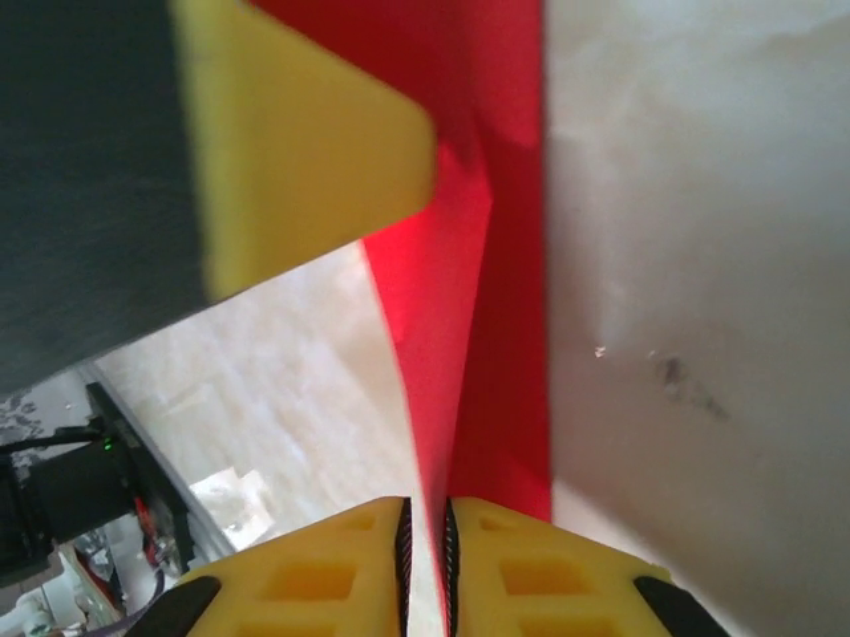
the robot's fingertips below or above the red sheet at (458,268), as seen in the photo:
below
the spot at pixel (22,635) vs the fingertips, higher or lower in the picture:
lower
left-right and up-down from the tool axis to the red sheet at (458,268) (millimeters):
6 to the right, then 38 up
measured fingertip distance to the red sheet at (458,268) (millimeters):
47
